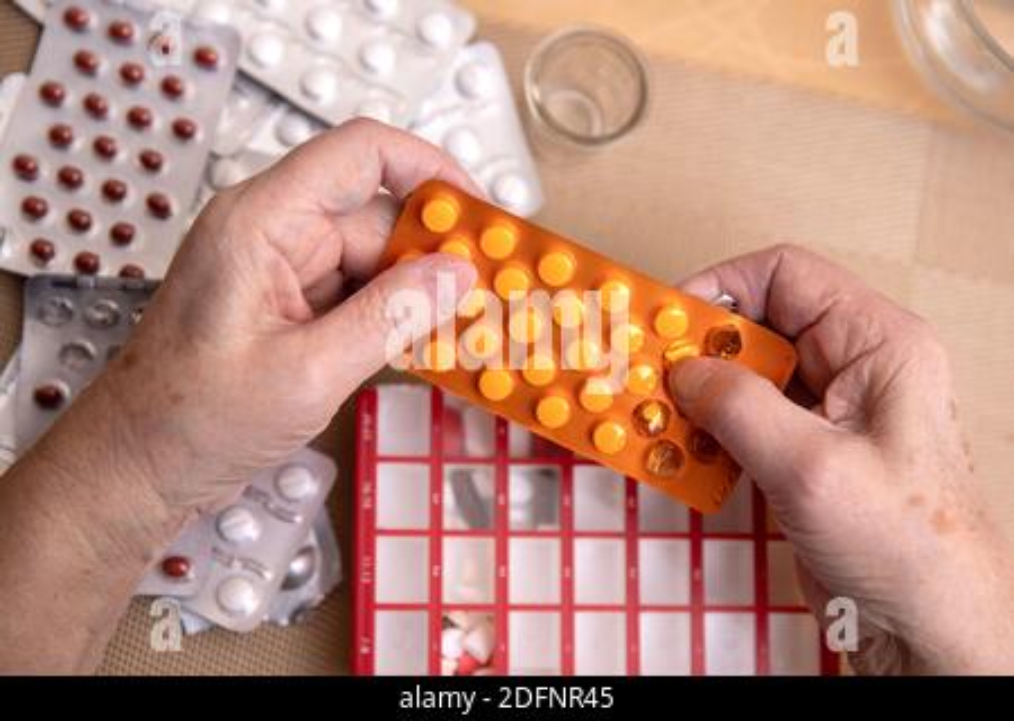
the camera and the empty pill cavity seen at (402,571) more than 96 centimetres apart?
no
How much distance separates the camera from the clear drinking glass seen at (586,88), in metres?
0.820 metres
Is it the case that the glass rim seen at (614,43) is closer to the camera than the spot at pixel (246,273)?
no
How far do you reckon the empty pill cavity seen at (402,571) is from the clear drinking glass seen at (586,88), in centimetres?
23.4 centimetres
